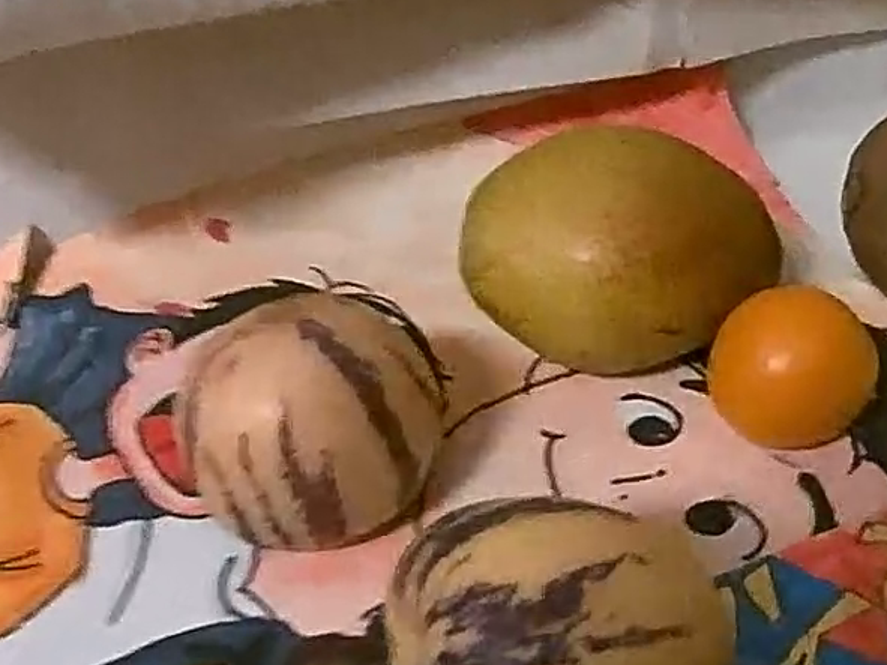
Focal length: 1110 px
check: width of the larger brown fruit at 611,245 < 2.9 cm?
no
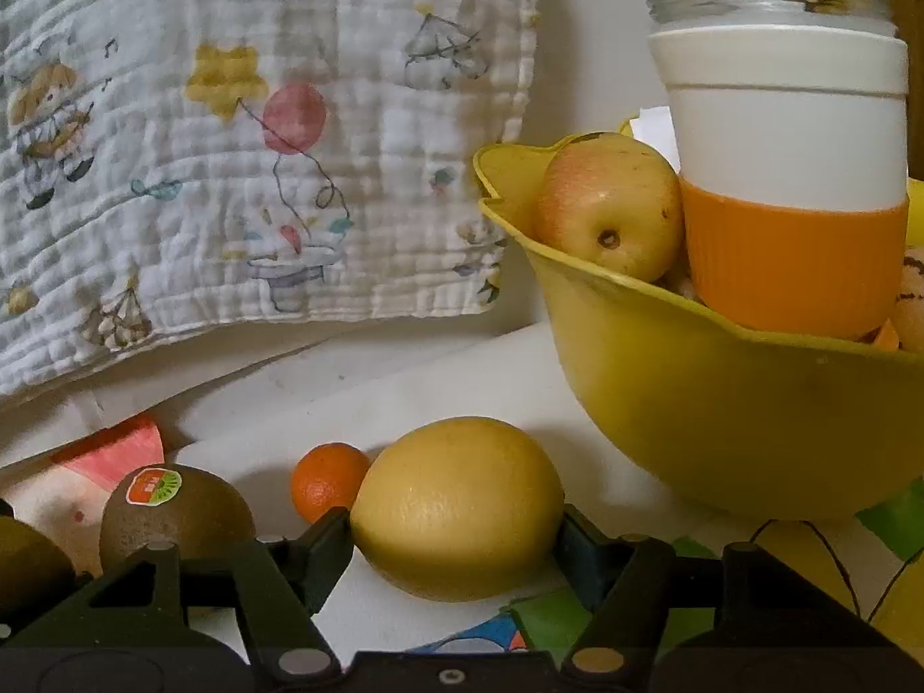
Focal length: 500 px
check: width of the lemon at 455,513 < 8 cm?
yes
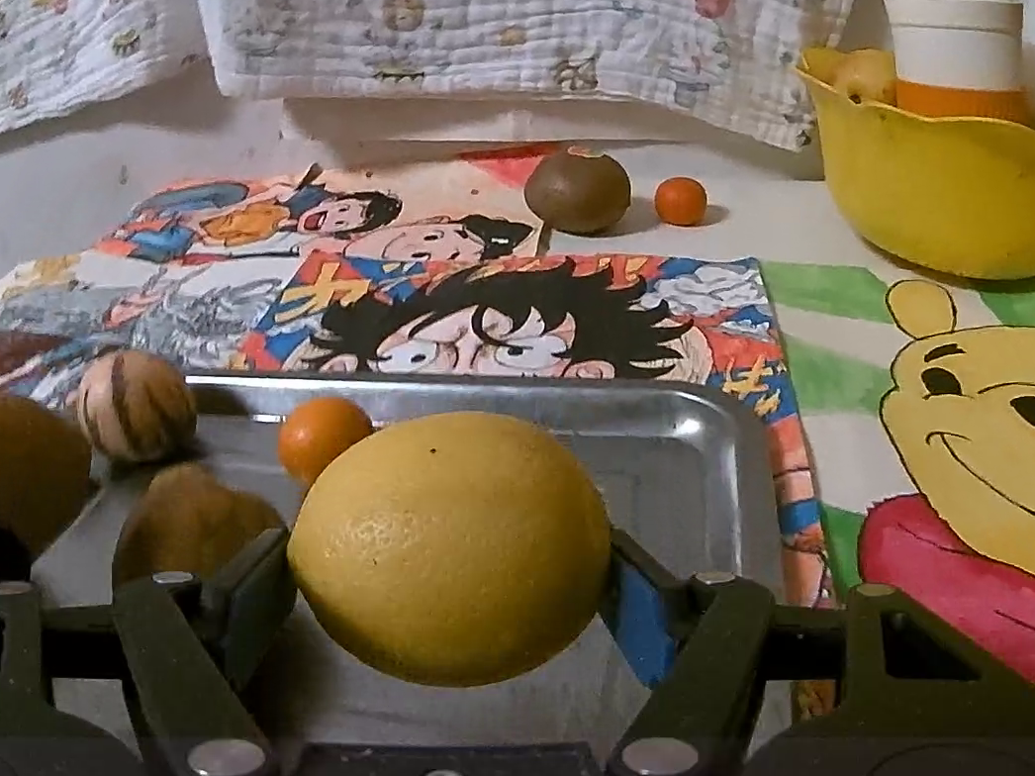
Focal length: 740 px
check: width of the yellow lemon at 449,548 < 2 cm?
no
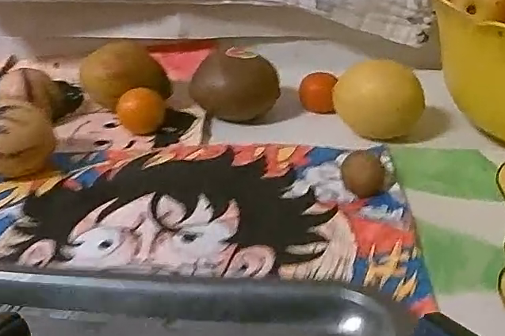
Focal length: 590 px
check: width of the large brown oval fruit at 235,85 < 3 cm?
no
